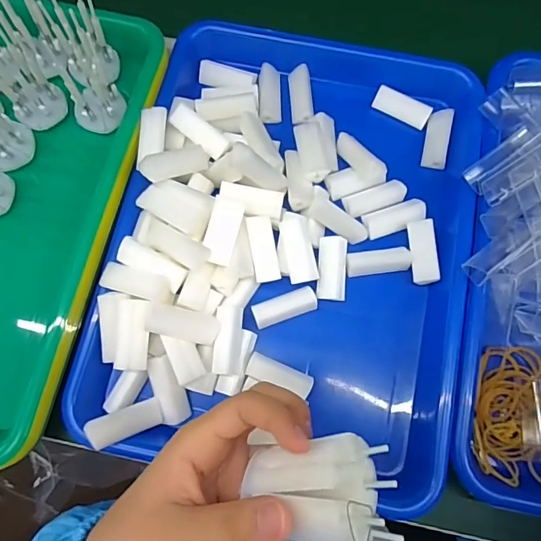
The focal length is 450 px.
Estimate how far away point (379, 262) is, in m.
0.330
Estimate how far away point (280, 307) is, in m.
0.318
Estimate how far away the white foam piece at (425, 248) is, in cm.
32.8
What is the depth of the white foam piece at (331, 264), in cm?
32.7
